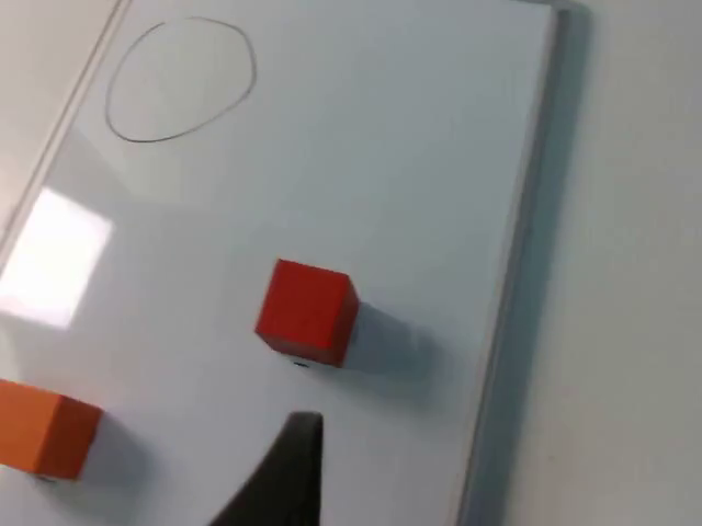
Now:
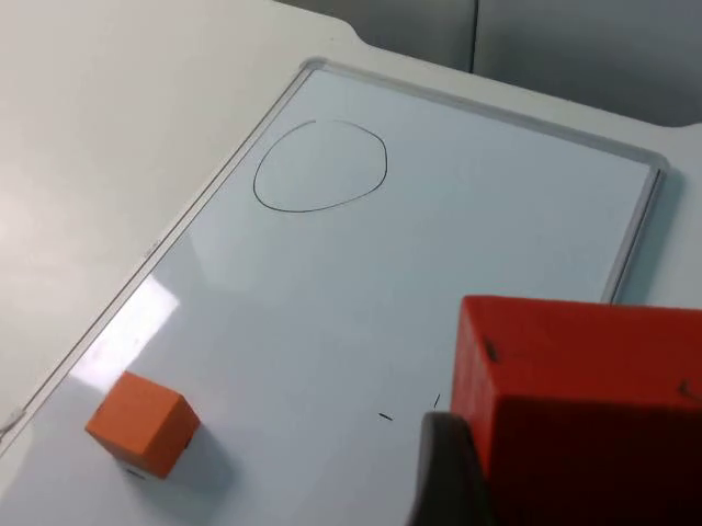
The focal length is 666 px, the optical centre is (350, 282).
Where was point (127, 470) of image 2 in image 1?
[38, 477]
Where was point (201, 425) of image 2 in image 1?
[104, 414]
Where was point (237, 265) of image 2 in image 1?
[108, 221]
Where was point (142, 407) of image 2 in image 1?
[21, 418]
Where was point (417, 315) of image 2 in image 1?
[316, 237]
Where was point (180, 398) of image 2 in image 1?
[62, 398]
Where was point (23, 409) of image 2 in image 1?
out of view
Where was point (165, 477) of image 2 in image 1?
[76, 477]
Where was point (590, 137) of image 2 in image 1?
out of view
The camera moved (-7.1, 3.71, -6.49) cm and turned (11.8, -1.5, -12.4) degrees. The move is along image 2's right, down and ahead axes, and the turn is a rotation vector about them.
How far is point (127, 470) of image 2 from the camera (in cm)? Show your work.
In image 1: (38, 477)
Lens distortion: small
With the camera's turn undone = (38, 477) rotated by (-11.8, 1.5, 12.4) degrees = (-15, 555)
Shift in x = -15 - 127 = -142 px
Pixels from centre = -15 - 350 = -365 px
Depth = (focal length * move right - pixels from centre * move ahead) / shift = (666 * (-7.1) - (-365) * (-6.49)) / (-142) = (-4728.6 - 2368.85) / (-142) = -7097.45 / (-142) = 50.0 cm
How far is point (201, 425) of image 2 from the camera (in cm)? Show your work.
In image 1: (104, 414)
Lens distortion: small
With the camera's turn undone = (104, 414) rotated by (-11.8, 1.5, 12.4) degrees = (72, 503)
Shift in x = 72 - 201 = -129 px
Pixels from centre = 72 - 350 = -278 px
Depth = (focal length * move right - pixels from centre * move ahead) / shift = (666 * (-7.1) - (-278) * (-6.49)) / (-129) = (-4728.6 - 1804.22) / (-129) = -6532.82 / (-129) = 50.6 cm
